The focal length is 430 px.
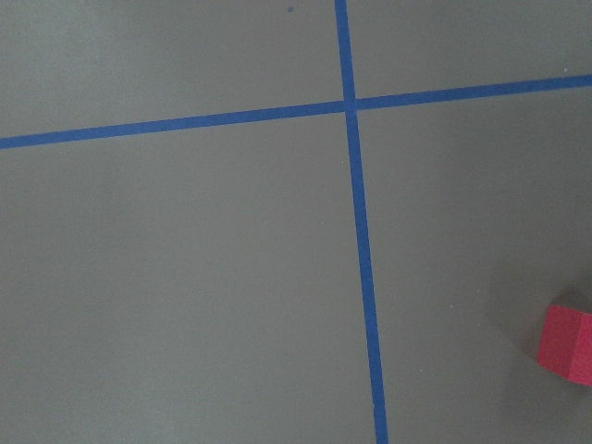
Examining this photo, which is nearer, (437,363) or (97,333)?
(437,363)

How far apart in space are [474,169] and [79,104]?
35.5 cm

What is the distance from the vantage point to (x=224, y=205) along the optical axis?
378 millimetres

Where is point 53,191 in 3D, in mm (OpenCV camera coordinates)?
(-221, -29, 390)

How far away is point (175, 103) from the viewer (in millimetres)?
383

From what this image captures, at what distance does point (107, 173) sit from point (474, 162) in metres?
0.322

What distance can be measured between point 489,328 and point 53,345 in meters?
0.383

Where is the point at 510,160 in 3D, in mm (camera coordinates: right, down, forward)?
(180, -53, 361)

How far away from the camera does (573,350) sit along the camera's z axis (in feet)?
1.030

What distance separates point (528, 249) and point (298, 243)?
0.632 ft

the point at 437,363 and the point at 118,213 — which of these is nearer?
the point at 437,363

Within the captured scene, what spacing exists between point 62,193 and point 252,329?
0.212m

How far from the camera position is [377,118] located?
0.370m

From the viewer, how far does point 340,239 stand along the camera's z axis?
0.369 meters

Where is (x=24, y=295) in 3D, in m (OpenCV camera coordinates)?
(-0.247, 0.065, 0.390)

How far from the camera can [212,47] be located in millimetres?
382

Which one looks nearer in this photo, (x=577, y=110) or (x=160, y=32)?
(x=577, y=110)

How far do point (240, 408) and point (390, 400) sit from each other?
0.424 ft

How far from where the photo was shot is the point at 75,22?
393mm

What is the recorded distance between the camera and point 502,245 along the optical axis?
0.359 metres

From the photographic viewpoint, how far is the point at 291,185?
374mm
